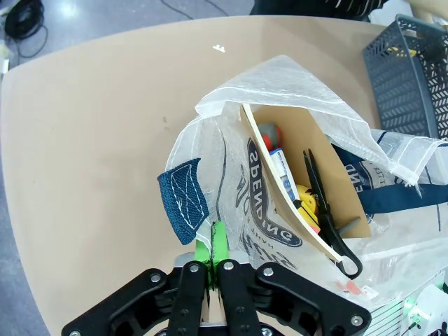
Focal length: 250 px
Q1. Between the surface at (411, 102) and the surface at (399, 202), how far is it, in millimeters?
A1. 195 mm

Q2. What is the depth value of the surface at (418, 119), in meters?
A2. 0.315 m

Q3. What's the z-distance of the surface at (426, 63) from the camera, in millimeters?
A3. 423 mm

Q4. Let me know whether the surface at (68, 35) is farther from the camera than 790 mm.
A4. yep

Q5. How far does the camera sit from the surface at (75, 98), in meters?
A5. 0.351 m

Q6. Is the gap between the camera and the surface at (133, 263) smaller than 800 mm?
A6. yep

